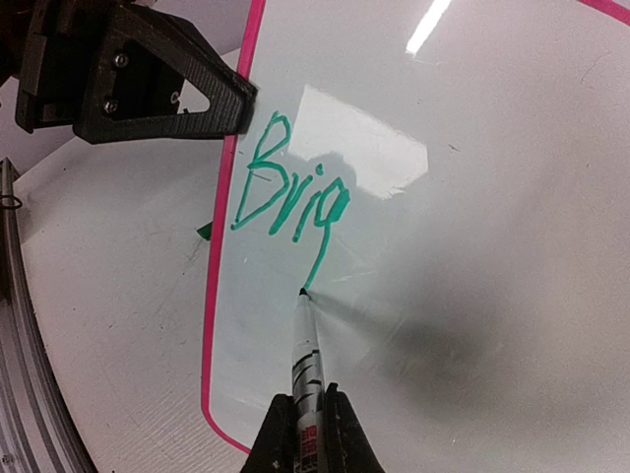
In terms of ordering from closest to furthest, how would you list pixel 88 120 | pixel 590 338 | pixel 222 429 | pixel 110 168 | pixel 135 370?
pixel 590 338
pixel 88 120
pixel 222 429
pixel 135 370
pixel 110 168

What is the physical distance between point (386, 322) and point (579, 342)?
0.079 metres

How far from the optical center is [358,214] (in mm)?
120

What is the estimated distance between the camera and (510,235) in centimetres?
9.9

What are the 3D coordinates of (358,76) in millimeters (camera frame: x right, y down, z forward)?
(17, -54, 105)

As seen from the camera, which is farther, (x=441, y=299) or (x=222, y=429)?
(x=222, y=429)

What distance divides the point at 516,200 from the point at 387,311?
0.063 metres

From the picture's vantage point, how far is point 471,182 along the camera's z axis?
3.93 inches

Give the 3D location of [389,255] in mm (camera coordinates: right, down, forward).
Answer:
(29, 6, 119)

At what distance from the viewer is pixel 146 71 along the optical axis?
0.131 m

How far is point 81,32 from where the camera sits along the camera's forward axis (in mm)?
102

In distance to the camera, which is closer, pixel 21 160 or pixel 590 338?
pixel 590 338

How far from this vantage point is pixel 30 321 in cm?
27.9

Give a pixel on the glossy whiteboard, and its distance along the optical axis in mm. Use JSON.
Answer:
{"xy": [472, 177], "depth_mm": 99}

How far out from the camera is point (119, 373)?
0.825 ft

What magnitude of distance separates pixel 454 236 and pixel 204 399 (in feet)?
0.586

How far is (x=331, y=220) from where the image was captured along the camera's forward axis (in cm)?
12.5

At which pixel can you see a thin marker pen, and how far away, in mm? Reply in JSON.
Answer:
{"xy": [305, 366], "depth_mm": 99}
